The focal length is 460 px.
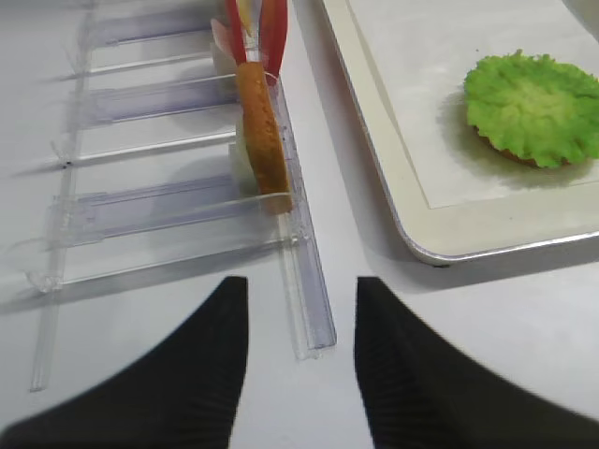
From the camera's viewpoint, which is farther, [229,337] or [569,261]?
[569,261]

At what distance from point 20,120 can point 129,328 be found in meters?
0.229

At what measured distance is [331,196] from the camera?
13.30 inches

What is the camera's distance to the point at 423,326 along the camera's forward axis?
9.1cm

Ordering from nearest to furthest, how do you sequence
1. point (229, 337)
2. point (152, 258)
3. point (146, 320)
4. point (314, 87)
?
1. point (229, 337)
2. point (146, 320)
3. point (152, 258)
4. point (314, 87)

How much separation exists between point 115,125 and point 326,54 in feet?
0.648

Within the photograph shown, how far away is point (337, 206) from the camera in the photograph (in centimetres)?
33.3

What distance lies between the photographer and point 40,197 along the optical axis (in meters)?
0.350

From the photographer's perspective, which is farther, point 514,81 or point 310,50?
point 310,50

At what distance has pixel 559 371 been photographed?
26.4 centimetres

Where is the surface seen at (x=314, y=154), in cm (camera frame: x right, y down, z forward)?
(1.1, -3.8, 36.1)

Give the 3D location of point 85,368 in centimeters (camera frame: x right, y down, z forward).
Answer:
(-12.9, 9.9, 27.7)

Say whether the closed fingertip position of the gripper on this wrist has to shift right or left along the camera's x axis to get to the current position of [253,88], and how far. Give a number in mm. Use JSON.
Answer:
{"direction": "left", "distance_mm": 29}

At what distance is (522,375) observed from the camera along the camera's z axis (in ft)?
0.865

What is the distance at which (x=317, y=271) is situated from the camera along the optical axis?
0.305 metres

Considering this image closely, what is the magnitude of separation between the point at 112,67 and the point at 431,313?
35.4cm

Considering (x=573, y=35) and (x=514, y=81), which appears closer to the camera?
(x=514, y=81)

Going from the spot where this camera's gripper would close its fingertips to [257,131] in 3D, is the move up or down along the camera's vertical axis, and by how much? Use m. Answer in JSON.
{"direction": "up", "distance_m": 0.068}

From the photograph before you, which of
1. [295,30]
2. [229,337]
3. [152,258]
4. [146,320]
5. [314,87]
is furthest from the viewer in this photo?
[295,30]

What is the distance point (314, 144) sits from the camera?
0.367 metres

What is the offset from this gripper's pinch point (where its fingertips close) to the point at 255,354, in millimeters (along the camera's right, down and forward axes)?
(-28, 64, 156)

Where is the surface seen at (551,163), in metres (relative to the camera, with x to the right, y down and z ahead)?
(0.173, -0.027, 0.319)

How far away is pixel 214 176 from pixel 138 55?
171mm

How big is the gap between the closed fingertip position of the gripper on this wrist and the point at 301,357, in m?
0.166

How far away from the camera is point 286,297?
29.6 cm

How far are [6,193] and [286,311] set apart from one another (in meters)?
0.238

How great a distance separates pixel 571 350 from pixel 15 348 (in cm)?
33.5
